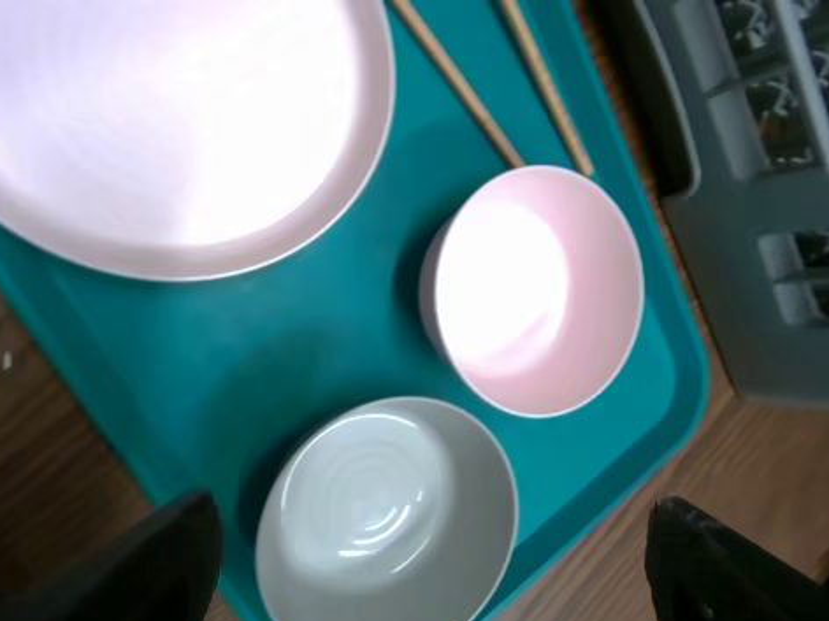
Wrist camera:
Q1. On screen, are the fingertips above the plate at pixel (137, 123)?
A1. no

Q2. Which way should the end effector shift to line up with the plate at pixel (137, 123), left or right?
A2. left

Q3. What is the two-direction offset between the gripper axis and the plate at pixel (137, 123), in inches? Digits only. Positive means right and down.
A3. (-4.9, -1.6)

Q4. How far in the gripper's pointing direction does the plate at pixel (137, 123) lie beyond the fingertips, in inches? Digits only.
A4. 7.0

